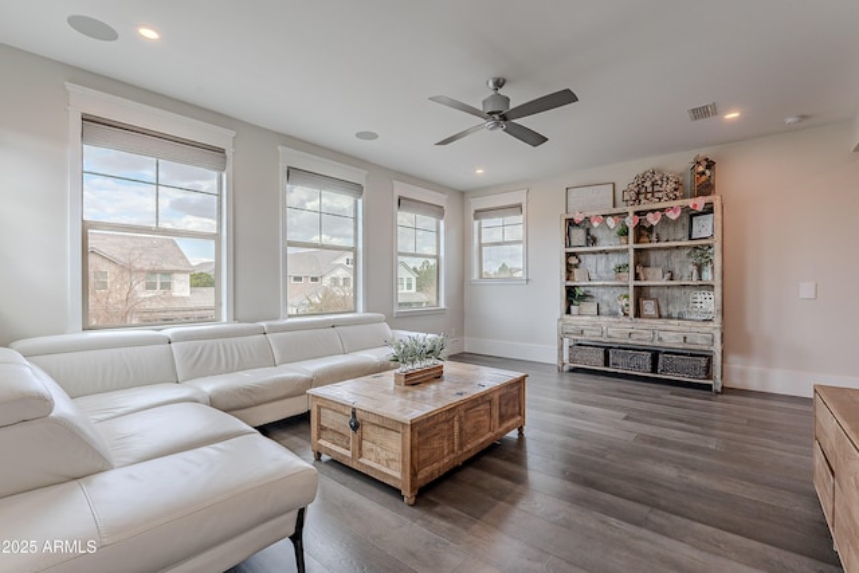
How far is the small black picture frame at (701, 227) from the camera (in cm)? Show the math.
Opposite edges: (701, 213), (701, 239)
Actual size ≈ 30.4 cm
Size in the image = 239 − 213 = 26 px
Focal length ≈ 390 px
Depth = focal length × actual size / size in the image = 390 × 30.4 / 26 = 456.0 cm
